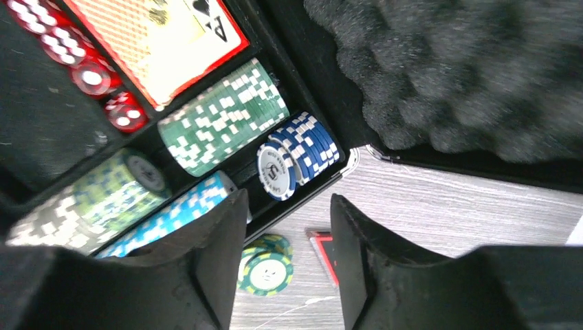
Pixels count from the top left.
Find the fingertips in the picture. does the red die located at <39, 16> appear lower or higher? The red die located at <39, 16> is higher in the picture.
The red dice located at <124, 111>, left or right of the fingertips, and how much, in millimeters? It's 93 mm to the left.
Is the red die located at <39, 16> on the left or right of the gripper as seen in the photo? Left for the red die located at <39, 16>.
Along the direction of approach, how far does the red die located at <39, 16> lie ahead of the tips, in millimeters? Approximately 66 mm.
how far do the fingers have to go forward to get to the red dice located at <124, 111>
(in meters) I'd say 0.048 m.
